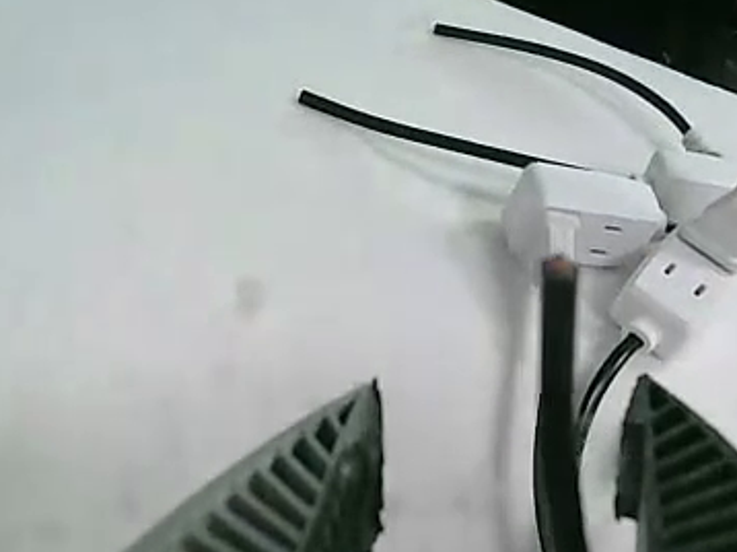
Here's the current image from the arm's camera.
less depth (the spot at pixel <9, 380> vs the spot at pixel <560, 108>): spot at pixel <9, 380>
the spot at pixel <470, 25> depth (from camera) (meters): 0.445
sensor-to-spot at pixel <147, 62> distance (meters): 0.381
distance camera to the spot at pixel <593, 394> (meters): 0.288
